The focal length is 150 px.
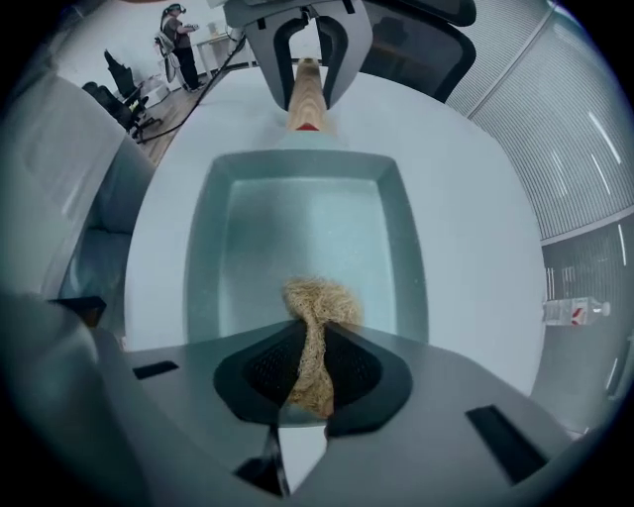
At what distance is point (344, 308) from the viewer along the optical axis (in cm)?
10.9

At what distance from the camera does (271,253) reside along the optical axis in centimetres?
12.1

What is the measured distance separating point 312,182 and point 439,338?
20.2 centimetres

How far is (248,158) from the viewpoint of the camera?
111 millimetres

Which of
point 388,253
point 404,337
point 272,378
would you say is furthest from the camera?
point 388,253

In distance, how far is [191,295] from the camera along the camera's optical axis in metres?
0.082

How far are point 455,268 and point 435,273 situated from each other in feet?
0.111

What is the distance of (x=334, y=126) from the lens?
163 mm

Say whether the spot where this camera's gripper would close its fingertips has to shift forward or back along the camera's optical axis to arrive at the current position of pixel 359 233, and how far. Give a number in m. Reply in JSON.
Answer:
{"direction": "forward", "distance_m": 0.024}

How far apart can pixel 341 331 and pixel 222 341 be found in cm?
6.8

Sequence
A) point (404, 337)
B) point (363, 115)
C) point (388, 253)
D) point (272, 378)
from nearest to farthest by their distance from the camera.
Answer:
point (272, 378), point (404, 337), point (388, 253), point (363, 115)

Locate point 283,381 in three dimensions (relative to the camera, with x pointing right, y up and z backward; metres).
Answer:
(-0.020, -0.077, -0.070)

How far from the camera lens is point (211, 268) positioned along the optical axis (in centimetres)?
10.6

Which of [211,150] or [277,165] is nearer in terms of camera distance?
[277,165]

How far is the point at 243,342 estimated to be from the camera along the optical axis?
2.48 inches

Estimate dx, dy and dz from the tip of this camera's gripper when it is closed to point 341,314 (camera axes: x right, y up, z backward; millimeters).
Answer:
(24, 5, -1)

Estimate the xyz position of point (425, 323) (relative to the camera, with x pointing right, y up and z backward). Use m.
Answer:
(0.076, -0.051, -0.087)

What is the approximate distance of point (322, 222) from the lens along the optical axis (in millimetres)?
130

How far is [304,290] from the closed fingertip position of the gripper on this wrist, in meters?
0.024

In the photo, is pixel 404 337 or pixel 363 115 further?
pixel 363 115

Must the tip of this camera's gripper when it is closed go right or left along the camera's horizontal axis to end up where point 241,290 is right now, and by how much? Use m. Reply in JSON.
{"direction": "left", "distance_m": 0.056}

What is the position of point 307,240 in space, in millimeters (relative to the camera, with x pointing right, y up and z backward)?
(-9, 9, -126)

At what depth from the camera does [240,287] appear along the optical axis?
11.2 centimetres

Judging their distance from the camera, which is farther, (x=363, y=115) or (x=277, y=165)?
(x=363, y=115)

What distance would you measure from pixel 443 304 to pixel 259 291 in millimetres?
177

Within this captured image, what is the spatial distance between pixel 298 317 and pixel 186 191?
0.182m

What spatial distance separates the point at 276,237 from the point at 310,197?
48mm
